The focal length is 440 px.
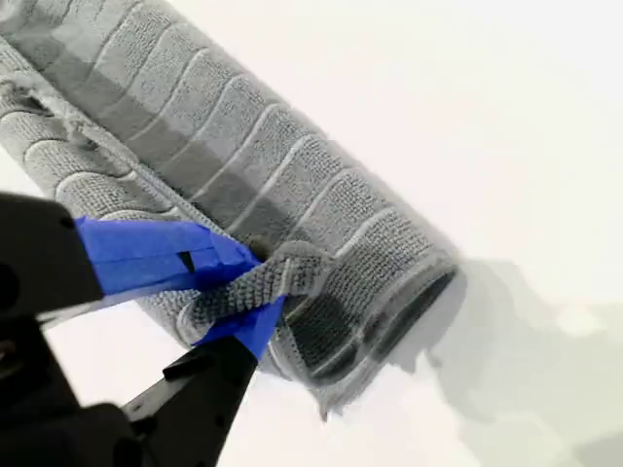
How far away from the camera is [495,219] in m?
0.153

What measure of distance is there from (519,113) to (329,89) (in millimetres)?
73

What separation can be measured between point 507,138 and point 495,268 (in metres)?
0.044

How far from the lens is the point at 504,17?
0.142 metres

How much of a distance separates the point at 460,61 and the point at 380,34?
1.31 inches

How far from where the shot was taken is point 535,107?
0.141m

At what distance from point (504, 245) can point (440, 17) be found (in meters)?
0.082

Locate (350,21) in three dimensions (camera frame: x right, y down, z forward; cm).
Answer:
(1.4, -8.2, 17.1)

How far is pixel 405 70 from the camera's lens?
0.533 feet

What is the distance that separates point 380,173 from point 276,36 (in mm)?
75

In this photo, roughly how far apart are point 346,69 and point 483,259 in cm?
9.0

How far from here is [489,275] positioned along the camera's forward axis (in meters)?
0.155

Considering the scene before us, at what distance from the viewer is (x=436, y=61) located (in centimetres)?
15.6

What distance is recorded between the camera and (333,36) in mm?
176

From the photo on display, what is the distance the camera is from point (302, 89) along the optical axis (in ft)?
0.608

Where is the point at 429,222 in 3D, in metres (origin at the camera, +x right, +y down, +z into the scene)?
(0.043, -0.004, 0.164)

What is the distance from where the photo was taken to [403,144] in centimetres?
16.7

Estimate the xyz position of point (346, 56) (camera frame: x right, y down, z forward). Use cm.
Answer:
(1.2, -7.0, 17.5)
